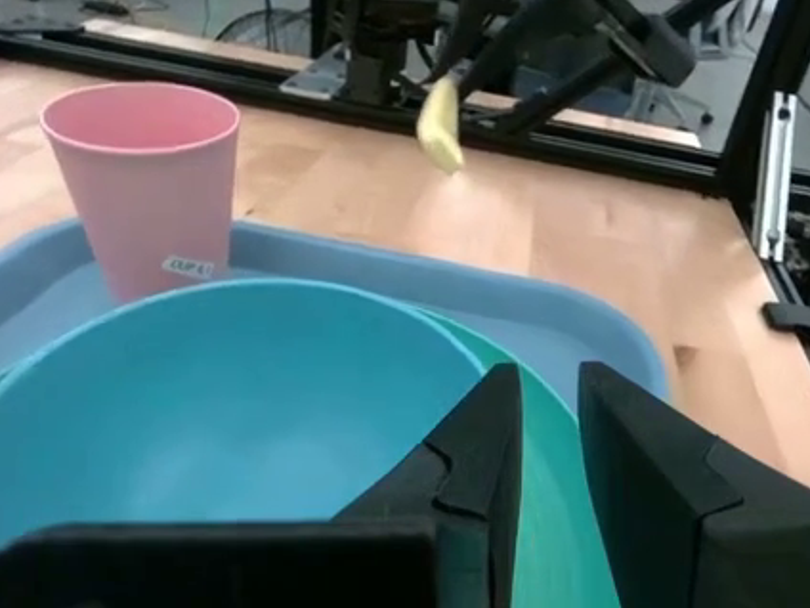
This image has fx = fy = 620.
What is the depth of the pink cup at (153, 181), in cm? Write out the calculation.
True size ≈ 7.1 cm
Endpoints: (75, 203), (233, 160)
Apparent size = √((233 − 75)² + (203 − 160)²) = 164 px
Distance from the camera = focal length × true size / apparent size = 620 × 7.1 / 164 = 26.8 cm
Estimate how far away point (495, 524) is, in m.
0.064
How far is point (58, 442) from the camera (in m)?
0.185
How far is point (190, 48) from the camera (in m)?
0.686
